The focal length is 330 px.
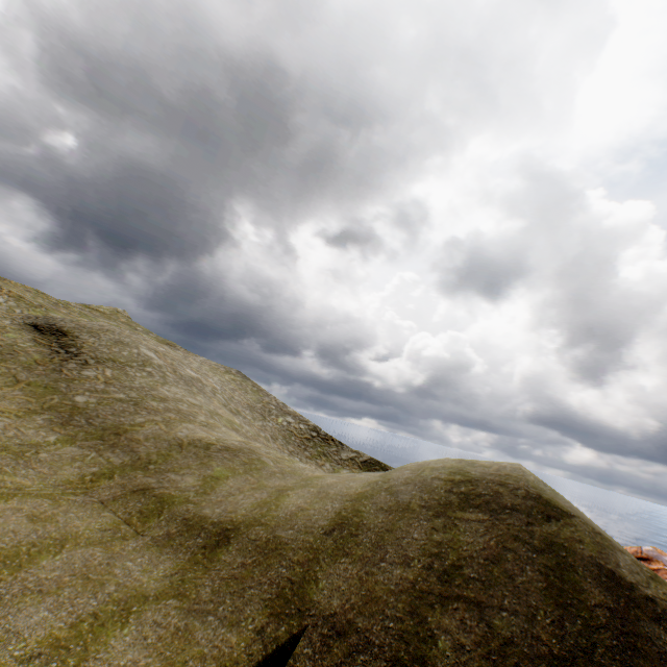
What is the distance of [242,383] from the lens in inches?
1729

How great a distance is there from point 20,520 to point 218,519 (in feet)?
17.6

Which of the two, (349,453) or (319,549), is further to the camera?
(349,453)

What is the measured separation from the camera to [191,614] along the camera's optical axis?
771cm

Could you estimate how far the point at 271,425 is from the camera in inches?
1422

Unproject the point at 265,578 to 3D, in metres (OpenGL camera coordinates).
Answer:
(-1.81, -6.49, -8.82)

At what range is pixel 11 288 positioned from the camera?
116ft

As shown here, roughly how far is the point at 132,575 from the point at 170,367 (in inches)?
900

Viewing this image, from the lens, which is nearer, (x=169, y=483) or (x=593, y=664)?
(x=593, y=664)

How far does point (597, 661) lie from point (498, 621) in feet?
6.34

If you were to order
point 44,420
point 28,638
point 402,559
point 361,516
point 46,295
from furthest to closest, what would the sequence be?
point 46,295 → point 44,420 → point 361,516 → point 402,559 → point 28,638

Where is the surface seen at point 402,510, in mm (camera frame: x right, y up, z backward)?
(2343, -5971, -11273)

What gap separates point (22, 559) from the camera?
8141 millimetres

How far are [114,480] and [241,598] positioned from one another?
7.52 metres

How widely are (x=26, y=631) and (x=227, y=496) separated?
6528 mm

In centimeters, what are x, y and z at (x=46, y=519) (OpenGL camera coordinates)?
(-841, -545, -977)

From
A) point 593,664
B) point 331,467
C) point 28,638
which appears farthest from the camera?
point 331,467

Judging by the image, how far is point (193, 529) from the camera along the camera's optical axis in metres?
10.7

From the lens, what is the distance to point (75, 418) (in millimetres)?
15992

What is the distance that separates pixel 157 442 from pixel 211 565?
8.24 metres

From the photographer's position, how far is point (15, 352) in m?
20.3

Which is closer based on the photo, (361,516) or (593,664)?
(593,664)

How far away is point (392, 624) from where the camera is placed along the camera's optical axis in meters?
7.74
